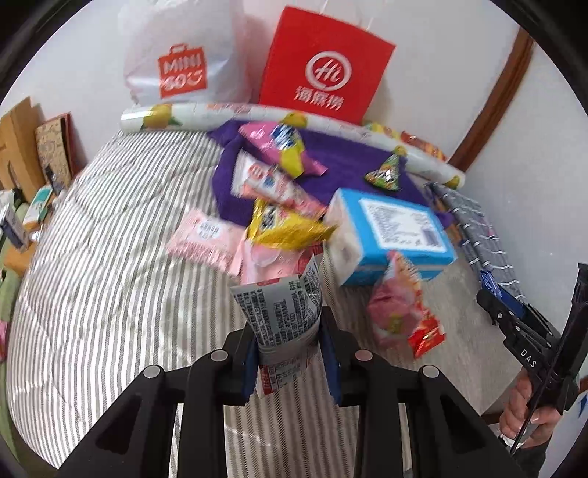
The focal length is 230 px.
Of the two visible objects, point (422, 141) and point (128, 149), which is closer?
point (128, 149)

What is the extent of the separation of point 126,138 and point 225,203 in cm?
30.1

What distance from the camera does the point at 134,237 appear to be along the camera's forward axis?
0.643ft

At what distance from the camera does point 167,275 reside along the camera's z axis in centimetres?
18.6

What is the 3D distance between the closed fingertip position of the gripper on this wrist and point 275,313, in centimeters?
4.5

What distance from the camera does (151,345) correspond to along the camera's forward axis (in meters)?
0.146

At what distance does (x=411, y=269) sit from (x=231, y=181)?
0.642 ft

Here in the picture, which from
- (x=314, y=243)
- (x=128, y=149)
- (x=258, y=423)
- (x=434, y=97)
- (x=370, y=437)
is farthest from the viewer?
(x=434, y=97)

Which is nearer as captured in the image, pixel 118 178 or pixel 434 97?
pixel 118 178

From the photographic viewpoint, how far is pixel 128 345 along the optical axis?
0.138 m

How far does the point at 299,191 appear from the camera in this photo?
21.5cm

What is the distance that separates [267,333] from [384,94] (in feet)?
2.106

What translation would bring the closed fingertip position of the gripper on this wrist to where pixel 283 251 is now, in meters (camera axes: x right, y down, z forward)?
(-0.005, -0.038, 0.069)

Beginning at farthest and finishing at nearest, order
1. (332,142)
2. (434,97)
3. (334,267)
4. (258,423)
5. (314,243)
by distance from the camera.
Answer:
(434,97)
(332,142)
(334,267)
(314,243)
(258,423)

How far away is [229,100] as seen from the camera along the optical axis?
340 millimetres

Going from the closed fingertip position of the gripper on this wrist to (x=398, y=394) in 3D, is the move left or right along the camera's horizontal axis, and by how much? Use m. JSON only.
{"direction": "right", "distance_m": 0.039}

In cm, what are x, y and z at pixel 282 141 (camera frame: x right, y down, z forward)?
(-1.0, -15.0, 27.0)

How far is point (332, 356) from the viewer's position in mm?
80

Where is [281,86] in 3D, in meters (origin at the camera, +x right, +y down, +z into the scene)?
(-0.016, -0.325, 0.343)

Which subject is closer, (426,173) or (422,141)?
(426,173)

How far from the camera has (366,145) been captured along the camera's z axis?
40.5cm

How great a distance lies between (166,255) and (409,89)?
68.1cm

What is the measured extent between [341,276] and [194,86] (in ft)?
1.283

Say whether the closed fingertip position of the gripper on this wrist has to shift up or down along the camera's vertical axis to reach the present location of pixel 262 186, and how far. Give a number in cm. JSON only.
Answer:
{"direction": "up", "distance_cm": 9.2}

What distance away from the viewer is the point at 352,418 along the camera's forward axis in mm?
151

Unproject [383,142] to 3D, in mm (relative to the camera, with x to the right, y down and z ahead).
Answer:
(200, -243, 411)

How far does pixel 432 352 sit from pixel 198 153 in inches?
16.77
